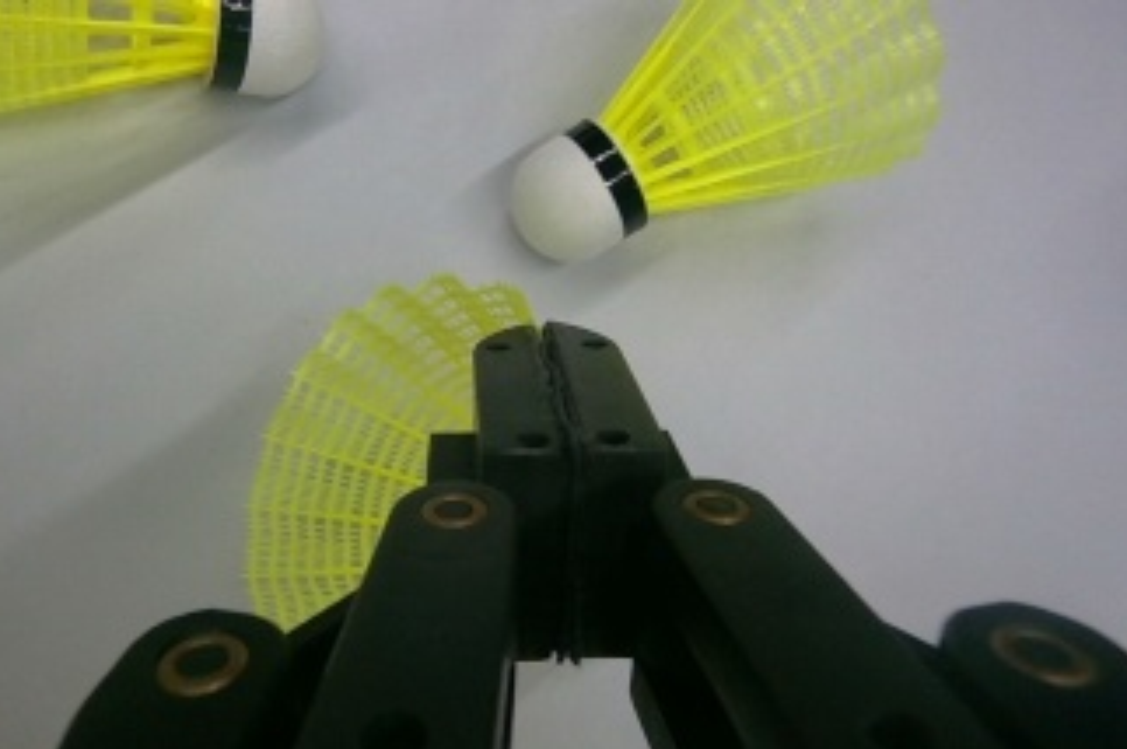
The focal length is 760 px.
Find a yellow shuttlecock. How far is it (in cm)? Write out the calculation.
Location: (778, 99)
Edges: (522, 162), (939, 40)
Apparent size = sqrt((939 - 522)^2 + (162 - 40)^2) = 434 px
Real size: about 8.1 cm
Distance from the camera = focal length * real size / apparent size = 760 * 8.1 / 434 = 14.2 cm
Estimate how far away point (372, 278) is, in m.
0.169
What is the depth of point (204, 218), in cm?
16.3
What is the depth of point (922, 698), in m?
0.054
